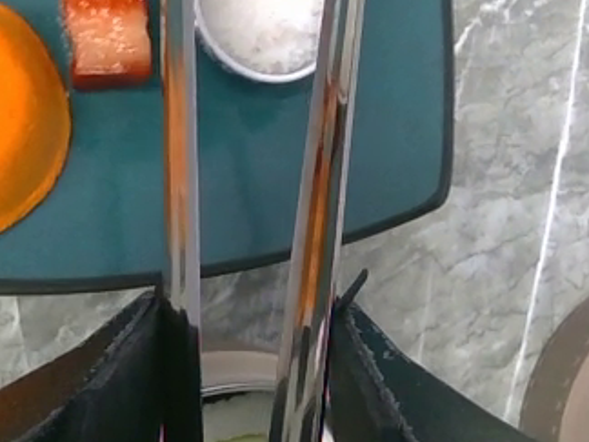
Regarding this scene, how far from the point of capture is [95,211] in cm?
18.8

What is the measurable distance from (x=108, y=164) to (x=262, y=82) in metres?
0.047

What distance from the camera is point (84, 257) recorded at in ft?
0.603

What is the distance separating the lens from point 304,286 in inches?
5.58

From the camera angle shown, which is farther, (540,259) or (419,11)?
(540,259)

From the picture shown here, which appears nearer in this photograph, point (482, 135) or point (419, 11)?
point (419, 11)

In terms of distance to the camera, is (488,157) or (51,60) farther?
(488,157)

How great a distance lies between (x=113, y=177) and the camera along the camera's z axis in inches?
7.53

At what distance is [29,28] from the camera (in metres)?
0.176

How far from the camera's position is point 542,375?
9.76 inches

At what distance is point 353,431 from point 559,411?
6.66 inches

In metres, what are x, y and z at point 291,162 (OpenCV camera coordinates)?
(-0.001, -0.017, 0.207)

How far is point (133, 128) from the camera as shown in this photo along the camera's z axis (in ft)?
0.636

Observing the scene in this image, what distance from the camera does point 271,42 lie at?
183mm

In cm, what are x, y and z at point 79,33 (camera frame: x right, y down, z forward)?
(-5.2, -4.5, 17.1)

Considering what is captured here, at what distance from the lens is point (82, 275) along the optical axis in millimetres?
182

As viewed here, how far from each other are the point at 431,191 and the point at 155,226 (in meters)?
0.081

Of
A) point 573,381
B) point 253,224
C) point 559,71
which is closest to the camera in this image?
point 253,224

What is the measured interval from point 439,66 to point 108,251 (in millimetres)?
112

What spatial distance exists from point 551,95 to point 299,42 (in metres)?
0.114

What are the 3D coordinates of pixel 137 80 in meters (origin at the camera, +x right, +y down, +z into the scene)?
(-0.040, -0.036, 0.183)

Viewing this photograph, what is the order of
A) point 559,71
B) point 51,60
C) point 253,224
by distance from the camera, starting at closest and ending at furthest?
point 51,60 → point 253,224 → point 559,71

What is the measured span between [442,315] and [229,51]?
11.6 cm
